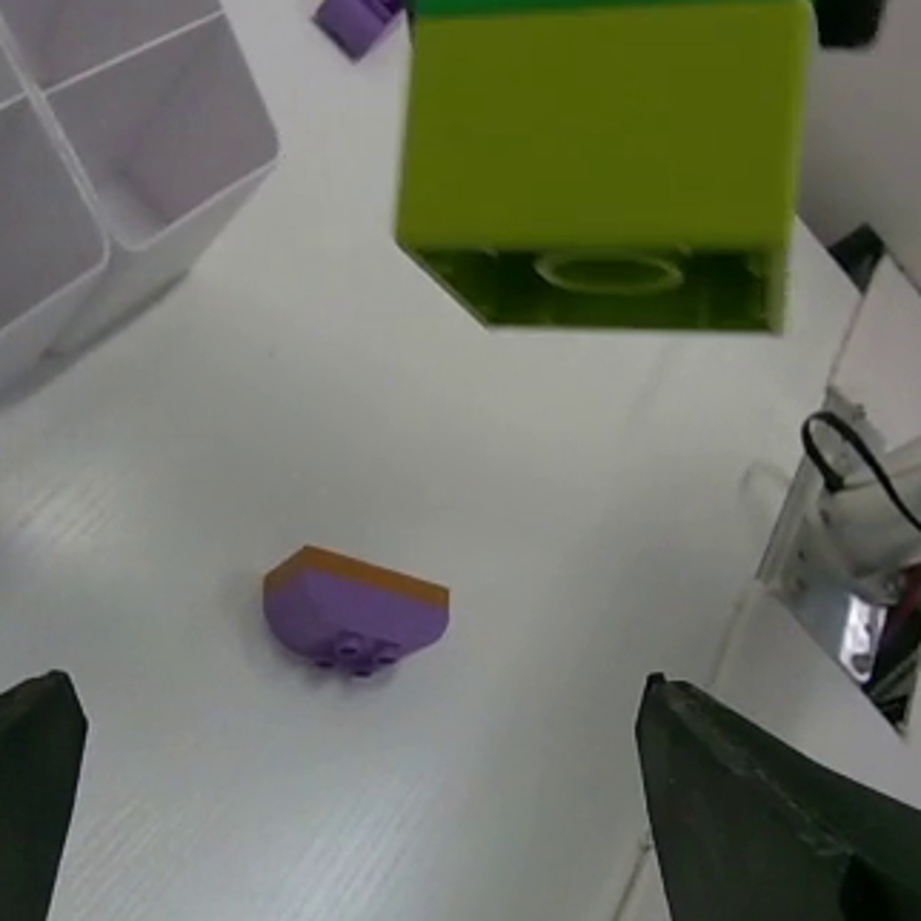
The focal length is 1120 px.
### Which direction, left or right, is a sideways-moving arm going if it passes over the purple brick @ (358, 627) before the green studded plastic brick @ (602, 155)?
Right.

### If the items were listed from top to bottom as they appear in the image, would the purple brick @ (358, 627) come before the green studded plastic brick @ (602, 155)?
No.

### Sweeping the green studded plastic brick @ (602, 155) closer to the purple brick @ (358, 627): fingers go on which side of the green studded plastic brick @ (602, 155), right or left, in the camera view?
Right.

